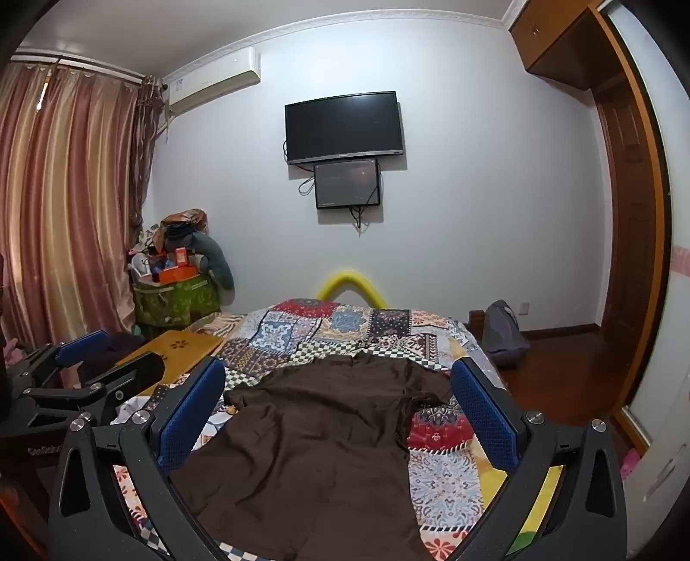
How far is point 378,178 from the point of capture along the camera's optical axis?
1.50m

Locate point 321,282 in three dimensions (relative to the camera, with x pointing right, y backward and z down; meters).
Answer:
(-0.099, -1.809, -0.027)

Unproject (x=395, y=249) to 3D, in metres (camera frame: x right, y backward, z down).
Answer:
(0.378, -1.664, -0.234)

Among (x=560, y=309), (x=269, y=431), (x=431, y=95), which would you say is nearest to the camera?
(x=269, y=431)

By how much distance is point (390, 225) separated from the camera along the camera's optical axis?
1631mm

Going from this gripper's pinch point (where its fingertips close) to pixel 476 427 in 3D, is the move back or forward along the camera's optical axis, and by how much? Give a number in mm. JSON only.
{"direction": "back", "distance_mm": 43}

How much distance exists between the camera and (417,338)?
2.650 feet

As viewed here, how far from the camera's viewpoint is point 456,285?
64.90 inches

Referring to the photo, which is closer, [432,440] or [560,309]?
[432,440]

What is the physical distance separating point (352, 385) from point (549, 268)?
1822mm

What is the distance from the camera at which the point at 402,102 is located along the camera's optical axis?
139.7cm

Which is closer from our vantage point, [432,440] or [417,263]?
[432,440]

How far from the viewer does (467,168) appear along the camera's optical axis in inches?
56.58

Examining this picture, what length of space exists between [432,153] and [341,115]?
2.038ft

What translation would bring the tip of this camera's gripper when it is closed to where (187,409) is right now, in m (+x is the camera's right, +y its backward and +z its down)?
(-0.055, 0.051, 0.008)

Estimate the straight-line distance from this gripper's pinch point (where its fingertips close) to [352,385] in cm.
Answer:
41.9

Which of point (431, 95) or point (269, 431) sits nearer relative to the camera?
point (269, 431)

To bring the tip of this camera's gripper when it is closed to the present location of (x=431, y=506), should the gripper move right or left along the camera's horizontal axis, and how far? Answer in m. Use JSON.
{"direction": "right", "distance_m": 0.123}

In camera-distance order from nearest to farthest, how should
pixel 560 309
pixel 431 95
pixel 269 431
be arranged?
1. pixel 269 431
2. pixel 431 95
3. pixel 560 309

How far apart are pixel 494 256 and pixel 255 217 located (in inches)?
65.46

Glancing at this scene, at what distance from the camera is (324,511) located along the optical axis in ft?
0.74

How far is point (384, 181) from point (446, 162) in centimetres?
42.6

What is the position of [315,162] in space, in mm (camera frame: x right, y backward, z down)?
(-131, -1568, -785)

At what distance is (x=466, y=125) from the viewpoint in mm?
1356

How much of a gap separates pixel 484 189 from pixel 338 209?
979 millimetres

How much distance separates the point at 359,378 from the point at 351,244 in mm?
1259

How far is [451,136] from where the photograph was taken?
1400 millimetres
